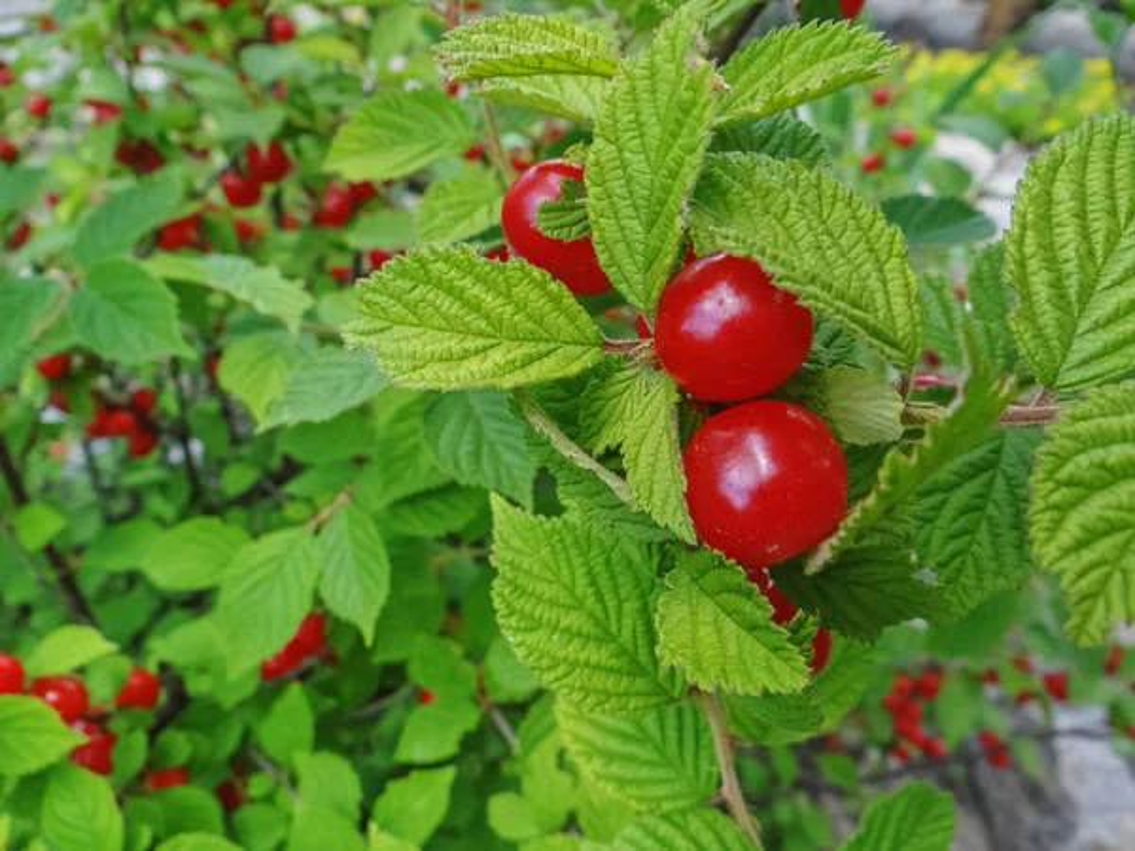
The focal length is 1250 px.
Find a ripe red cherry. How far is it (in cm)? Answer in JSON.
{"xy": [765, 483], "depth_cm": 9.9}
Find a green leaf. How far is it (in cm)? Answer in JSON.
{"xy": [471, 322], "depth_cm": 10.9}
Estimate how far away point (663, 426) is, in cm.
10.6
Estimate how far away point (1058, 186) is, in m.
0.11
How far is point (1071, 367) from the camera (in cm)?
11.0
